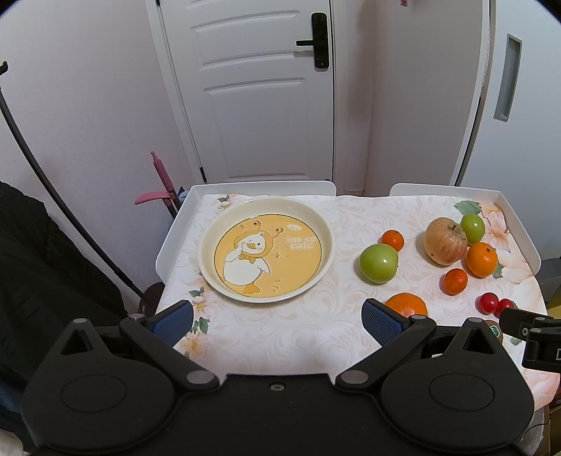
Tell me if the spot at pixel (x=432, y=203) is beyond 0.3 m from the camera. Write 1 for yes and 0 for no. 1
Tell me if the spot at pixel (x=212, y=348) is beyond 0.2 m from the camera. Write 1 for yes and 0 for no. 1
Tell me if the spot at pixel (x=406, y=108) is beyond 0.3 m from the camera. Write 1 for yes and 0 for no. 1
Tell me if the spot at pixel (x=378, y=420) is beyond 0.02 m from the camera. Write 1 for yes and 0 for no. 1
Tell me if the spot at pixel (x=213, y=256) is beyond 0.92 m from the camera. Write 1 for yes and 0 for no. 0
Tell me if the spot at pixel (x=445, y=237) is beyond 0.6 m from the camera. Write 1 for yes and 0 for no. 0
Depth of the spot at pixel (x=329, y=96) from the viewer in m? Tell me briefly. 1.081 m.
